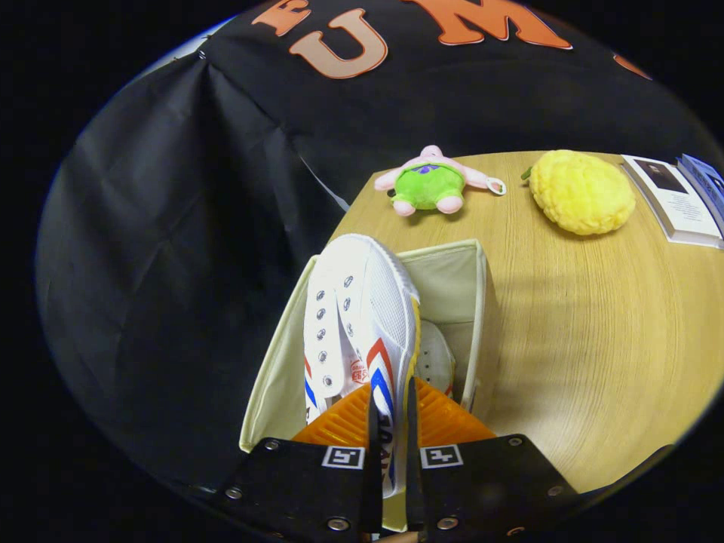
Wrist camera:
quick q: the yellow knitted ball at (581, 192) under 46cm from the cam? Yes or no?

yes

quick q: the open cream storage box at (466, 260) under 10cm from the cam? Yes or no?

no

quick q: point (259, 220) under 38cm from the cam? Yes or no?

no

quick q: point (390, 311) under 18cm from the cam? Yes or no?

yes

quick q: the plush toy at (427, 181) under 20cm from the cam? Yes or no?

no

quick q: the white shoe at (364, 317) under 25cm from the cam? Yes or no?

yes

